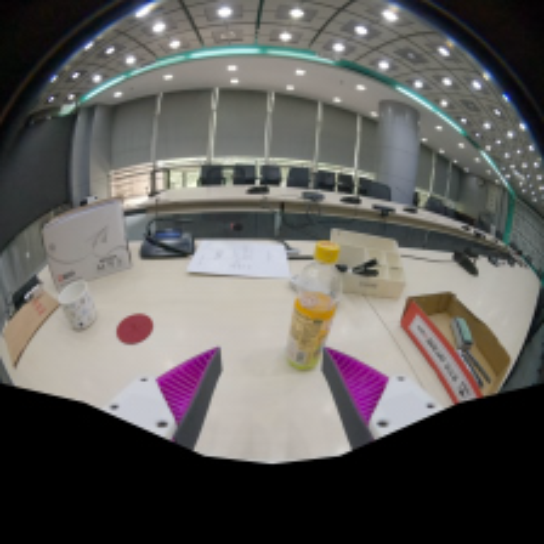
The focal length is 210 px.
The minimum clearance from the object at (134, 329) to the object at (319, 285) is 26 centimetres.
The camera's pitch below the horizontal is 29°.
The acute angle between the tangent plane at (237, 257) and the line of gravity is 87°.
